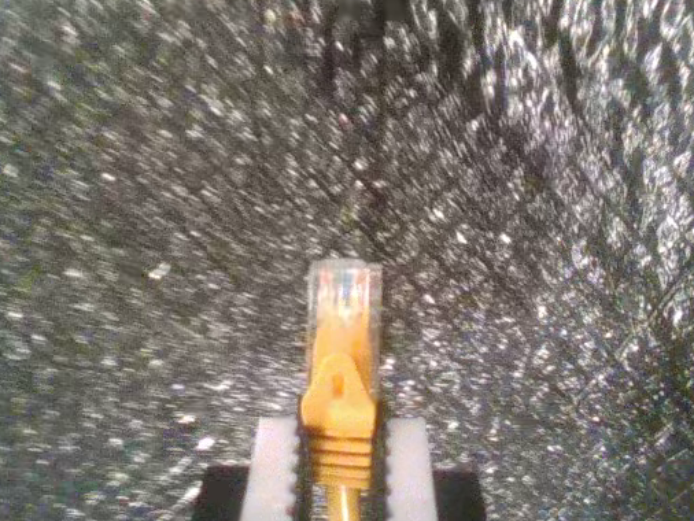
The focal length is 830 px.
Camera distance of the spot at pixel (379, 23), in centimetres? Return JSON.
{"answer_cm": 21.3}
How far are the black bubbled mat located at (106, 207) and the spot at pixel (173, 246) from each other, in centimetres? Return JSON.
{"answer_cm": 2.0}
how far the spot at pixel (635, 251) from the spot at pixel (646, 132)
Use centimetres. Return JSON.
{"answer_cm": 3.3}
